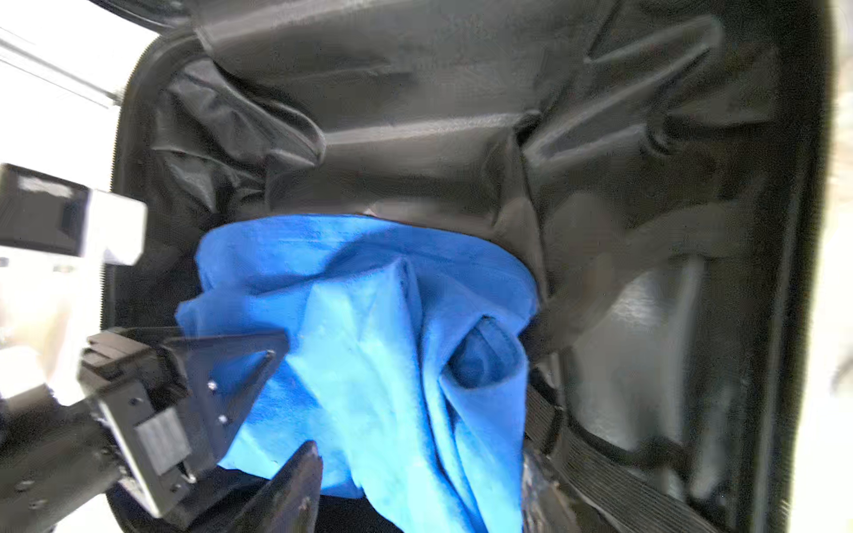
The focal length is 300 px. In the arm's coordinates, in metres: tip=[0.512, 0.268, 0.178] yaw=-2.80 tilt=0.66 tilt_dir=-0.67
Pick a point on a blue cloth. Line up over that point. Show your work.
Blue cloth: at (410, 380)
Where the gripper would land: (436, 423)
Error right in the picture ~ -0.012 m
Error up in the picture ~ 0.015 m
Picture right, in the arm's axes = (cos(yaw), sin(yaw)) = (cos(-2.80), sin(-2.80)) = (-0.942, -0.335)
Picture up, in the arm's axes = (-sin(yaw), cos(yaw)) = (0.335, -0.942)
Move = error right * picture right + error up * picture up = -0.012 * (-0.942, -0.335) + 0.015 * (0.335, -0.942) = (0.016, -0.010) m
New position = tip + move = (0.512, 0.268) + (0.016, -0.010) = (0.528, 0.258) m
Distance to move = sqrt(0.016**2 + (-0.010)**2) = 0.019 m
Lined up before the move (within 0.02 m)? 0.019 < 0.02, so yes
